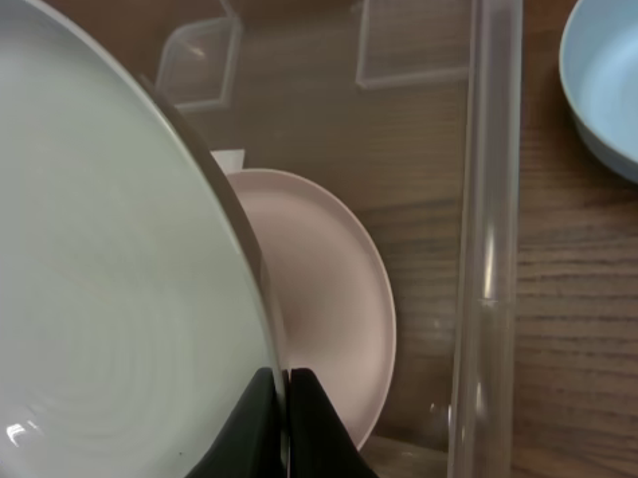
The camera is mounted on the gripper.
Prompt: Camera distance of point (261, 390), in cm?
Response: 8.0 centimeters or so.

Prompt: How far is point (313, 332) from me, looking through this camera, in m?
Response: The camera is 0.252 meters from point (313, 332).

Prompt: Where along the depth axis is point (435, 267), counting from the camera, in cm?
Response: 24.3 centimeters from the camera.

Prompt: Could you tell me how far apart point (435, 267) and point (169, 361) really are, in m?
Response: That's roughly 0.159 meters.

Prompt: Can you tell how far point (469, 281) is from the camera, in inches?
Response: Approximately 9.3 inches.

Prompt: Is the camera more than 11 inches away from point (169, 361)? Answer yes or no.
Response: no

